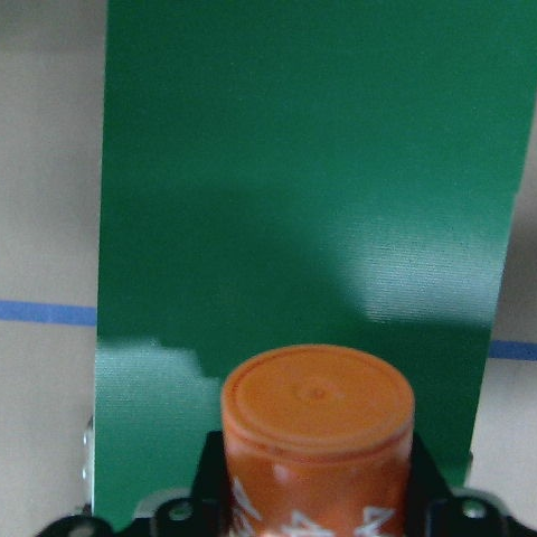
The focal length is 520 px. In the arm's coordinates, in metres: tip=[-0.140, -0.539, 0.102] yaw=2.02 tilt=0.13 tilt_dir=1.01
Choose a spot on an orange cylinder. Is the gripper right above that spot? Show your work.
Orange cylinder: pixel (317, 416)
Where the gripper would land: (304, 405)
Offset right in the image ~ -0.005 m (measured in the arm's xy plane; from this camera angle, the point appears right of the landing spot)
Offset up in the image ~ 0.031 m (measured in the arm's xy plane; from this camera angle, the point appears below the landing spot)
Image right, in the arm's axes = (cos(yaw), sin(yaw)) = (cos(2.02), sin(2.02)) = (-0.434, 0.901)
Image up, in the arm's axes = (-sin(yaw), cos(yaw)) = (-0.901, -0.434)
Move = offset right * image right + offset up * image up = -0.005 * (-0.434, 0.901) + 0.031 * (-0.901, -0.434) = (-0.026, -0.018) m
Target = tip + move = (-0.140, -0.539) + (-0.026, -0.018) = (-0.166, -0.557) m
Distance to move = sqrt((-0.026)**2 + (-0.018)**2) = 0.032 m
Lined up (within 0.02 m)? 0.032 >= 0.02, so no
